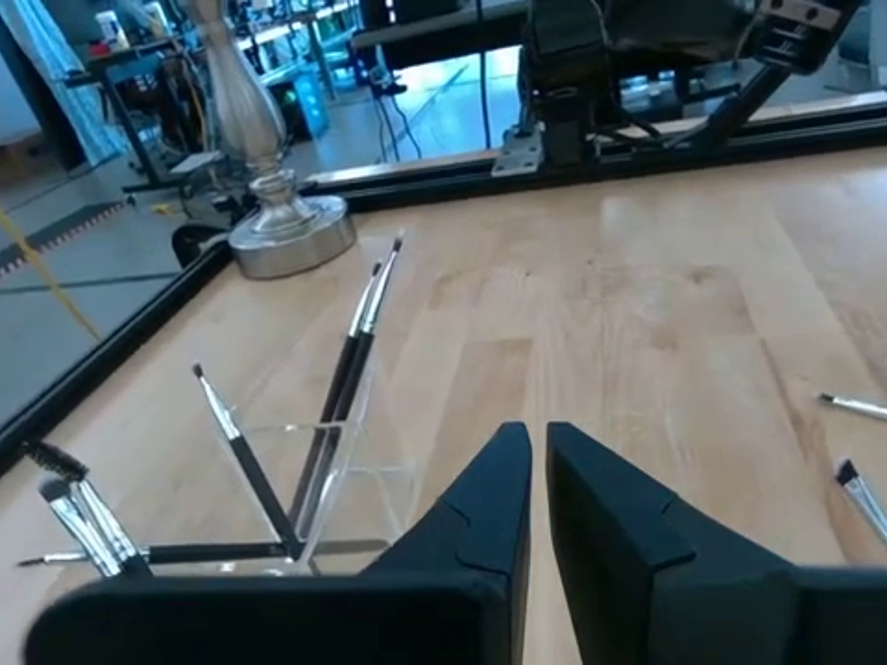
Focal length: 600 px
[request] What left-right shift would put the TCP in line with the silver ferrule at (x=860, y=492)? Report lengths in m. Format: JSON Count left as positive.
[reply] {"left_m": -0.168}
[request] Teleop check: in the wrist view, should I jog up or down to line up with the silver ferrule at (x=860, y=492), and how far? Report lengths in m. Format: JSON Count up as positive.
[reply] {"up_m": -0.103}
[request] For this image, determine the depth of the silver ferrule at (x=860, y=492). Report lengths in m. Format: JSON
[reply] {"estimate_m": 0.273}
